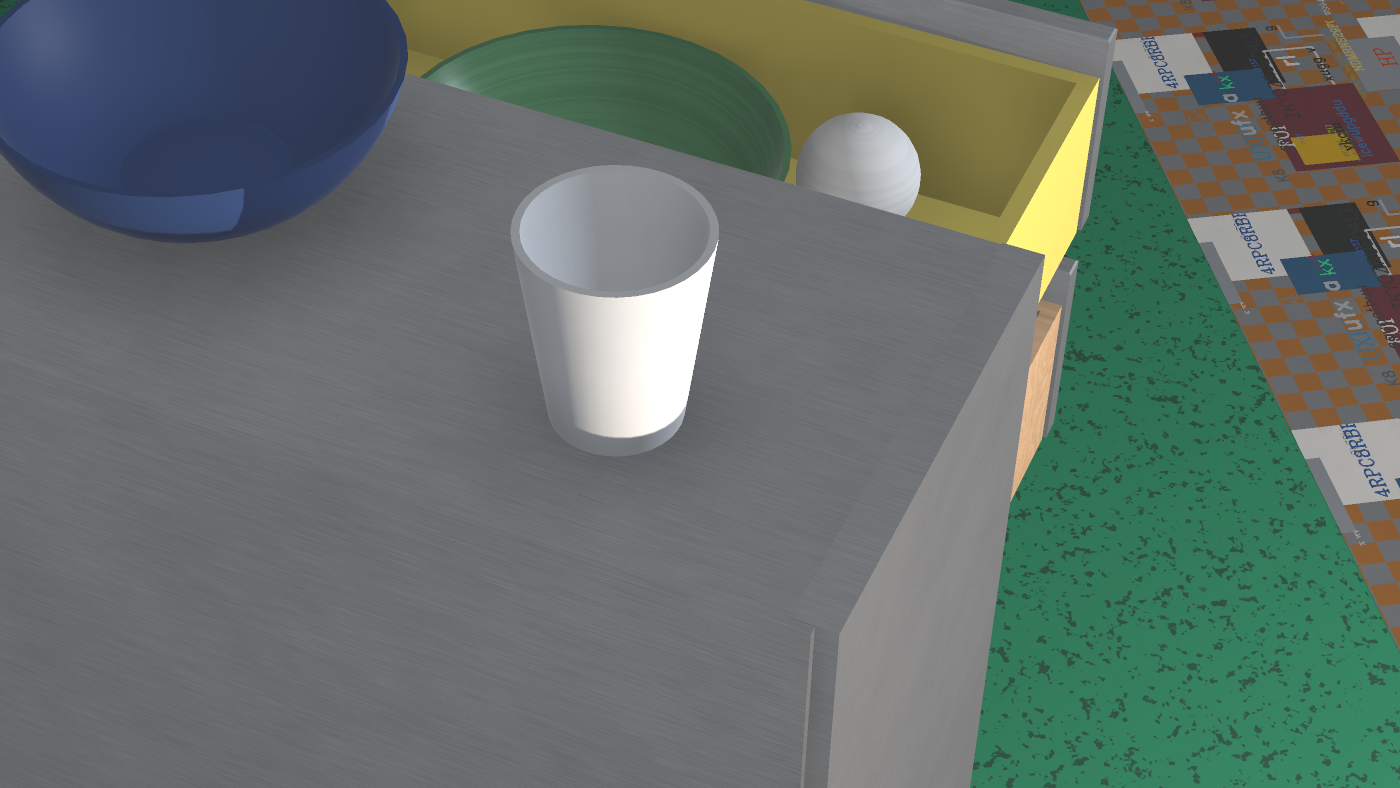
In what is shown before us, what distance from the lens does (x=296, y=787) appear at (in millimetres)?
1021

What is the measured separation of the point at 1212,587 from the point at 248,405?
0.819 meters

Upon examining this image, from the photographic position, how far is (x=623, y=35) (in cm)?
119.5

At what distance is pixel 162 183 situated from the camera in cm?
98.7

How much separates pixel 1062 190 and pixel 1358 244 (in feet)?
7.026

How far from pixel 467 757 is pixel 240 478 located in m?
0.141

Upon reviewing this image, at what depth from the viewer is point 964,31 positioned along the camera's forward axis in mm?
1135

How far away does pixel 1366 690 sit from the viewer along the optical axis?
1.502 metres

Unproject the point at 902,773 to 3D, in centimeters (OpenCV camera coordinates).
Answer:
(8.0, 15.1, 101.2)

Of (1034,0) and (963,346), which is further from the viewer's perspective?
(1034,0)

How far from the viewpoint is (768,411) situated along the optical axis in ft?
2.967

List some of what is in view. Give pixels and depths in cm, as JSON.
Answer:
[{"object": "cup", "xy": [609, 338], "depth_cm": 83.8}, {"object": "bowl", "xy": [195, 107], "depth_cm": 102.1}]

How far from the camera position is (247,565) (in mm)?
937

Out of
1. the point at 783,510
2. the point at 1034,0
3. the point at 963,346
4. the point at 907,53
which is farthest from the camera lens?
the point at 1034,0

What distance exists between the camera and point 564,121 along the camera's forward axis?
102.6 centimetres

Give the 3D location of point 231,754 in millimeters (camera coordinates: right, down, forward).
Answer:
(-189, 145, 1026)
